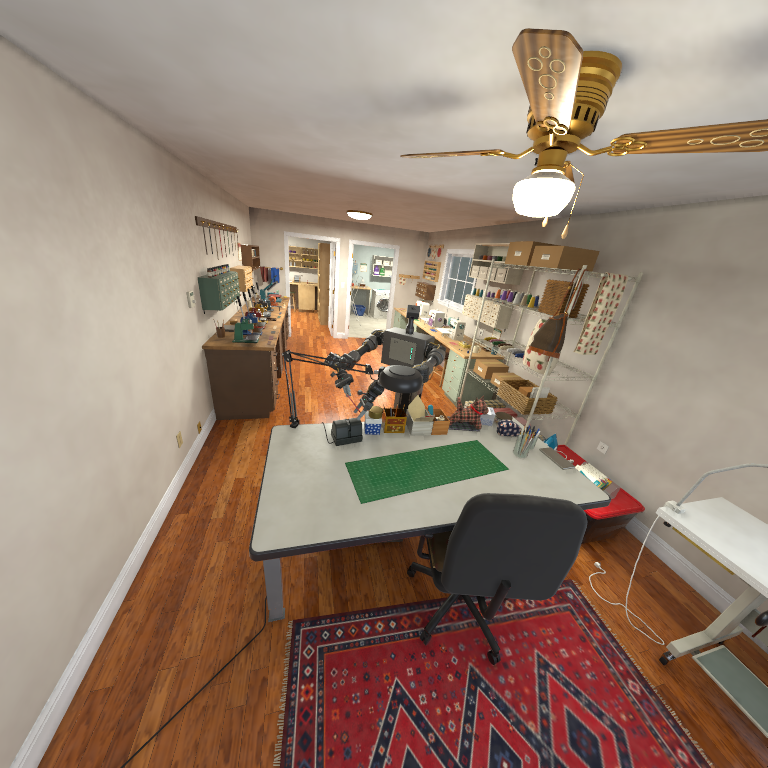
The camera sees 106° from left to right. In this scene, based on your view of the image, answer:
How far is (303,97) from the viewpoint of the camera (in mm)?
1172

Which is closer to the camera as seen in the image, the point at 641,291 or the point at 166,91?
the point at 166,91

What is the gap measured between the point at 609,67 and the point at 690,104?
0.416m

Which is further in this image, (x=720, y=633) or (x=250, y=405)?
(x=250, y=405)

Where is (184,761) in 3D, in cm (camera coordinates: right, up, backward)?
(-78.5, -148.6, -112.6)

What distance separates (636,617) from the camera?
5.860ft

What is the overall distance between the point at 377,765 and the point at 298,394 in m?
3.369

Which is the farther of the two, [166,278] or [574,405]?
[574,405]

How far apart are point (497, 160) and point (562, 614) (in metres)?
2.716

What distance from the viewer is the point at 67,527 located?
1.243 m

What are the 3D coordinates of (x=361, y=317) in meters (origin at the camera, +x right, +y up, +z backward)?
(-0.721, 2.130, -9.164)

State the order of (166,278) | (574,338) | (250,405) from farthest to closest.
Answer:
(250,405) > (574,338) > (166,278)

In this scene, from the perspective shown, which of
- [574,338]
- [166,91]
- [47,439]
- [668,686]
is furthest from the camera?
[574,338]

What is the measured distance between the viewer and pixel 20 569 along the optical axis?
103.8 cm

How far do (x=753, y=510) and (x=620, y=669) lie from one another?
1255mm

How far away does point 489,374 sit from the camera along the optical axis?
3.413 meters

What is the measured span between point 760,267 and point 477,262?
115.22 inches

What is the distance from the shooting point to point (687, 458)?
6.680ft

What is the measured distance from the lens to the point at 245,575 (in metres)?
1.772

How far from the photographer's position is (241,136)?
5.576ft

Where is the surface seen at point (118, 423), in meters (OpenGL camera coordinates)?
(-1.471, -0.219, -1.585)

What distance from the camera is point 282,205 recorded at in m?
4.580

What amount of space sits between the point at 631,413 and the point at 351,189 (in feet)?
10.638
